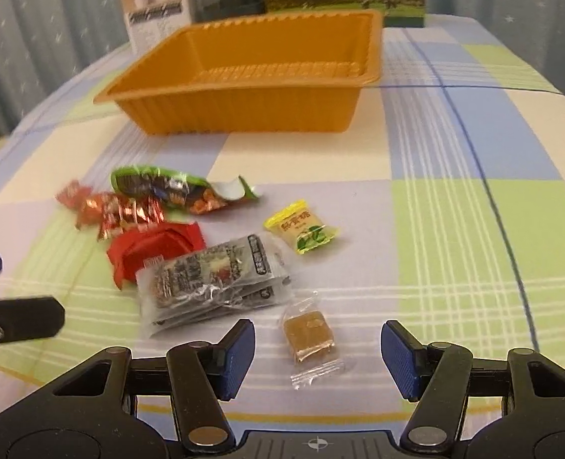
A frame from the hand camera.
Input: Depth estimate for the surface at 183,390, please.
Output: 2.8 inches
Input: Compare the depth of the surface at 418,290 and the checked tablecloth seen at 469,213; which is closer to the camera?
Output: the surface at 418,290
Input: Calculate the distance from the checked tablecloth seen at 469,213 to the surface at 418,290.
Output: 3.0 inches
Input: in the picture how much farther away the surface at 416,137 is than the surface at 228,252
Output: 3.7 inches
